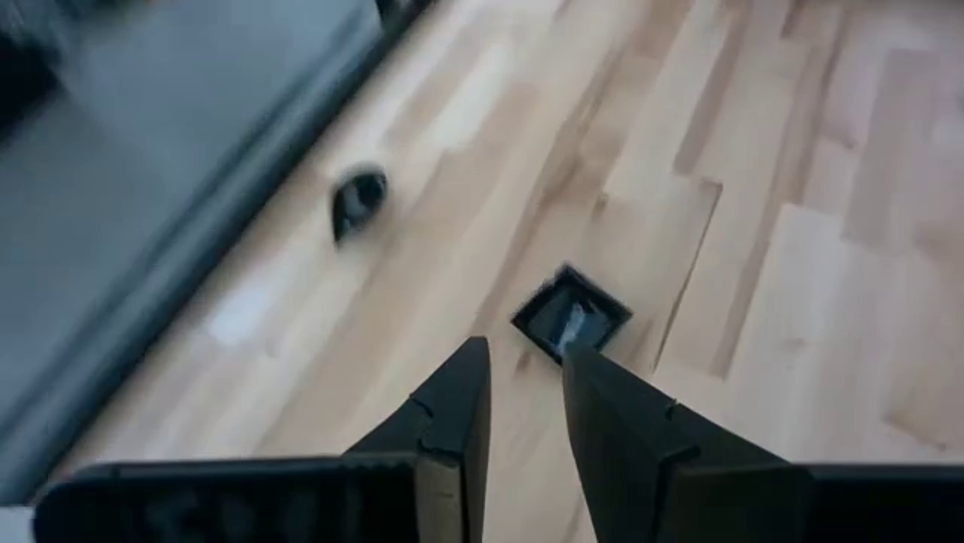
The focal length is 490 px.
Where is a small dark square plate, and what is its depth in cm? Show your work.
Position in the image: (570, 314)
Edges: (539, 288), (603, 346)
Size in pixels = √((603 - 539)² + (346 - 288)²) = 86 px
Actual size ≈ 6.2 cm
Distance from the camera = focal length × actual size / size in pixels = 490 × 6.2 / 86 = 35.3 cm
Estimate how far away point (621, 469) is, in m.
0.07
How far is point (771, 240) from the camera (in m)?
0.36
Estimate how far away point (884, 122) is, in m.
0.39
